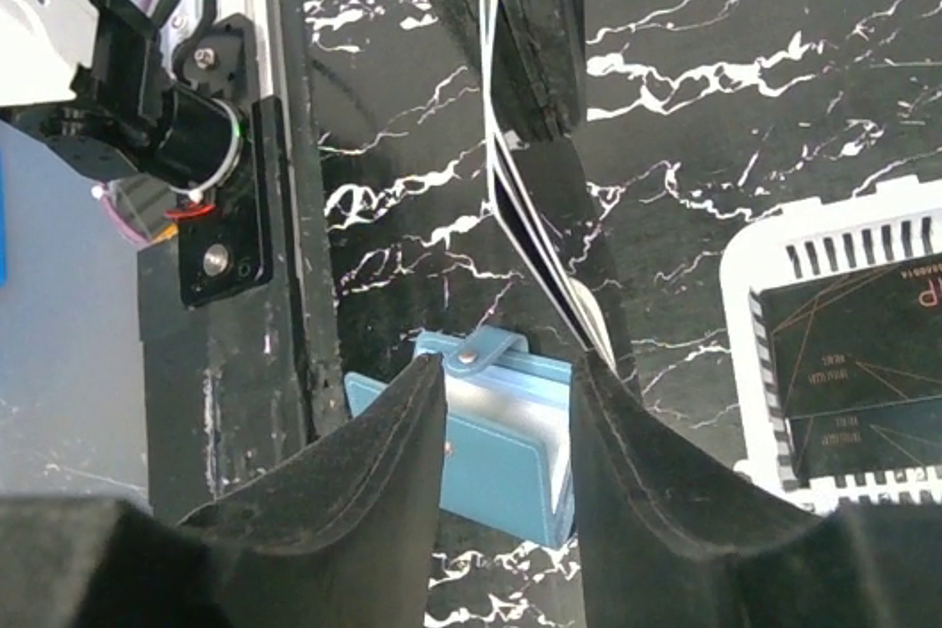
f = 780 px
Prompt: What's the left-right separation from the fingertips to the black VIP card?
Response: Right by 14.9 cm.

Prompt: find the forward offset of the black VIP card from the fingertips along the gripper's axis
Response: 9.2 cm.

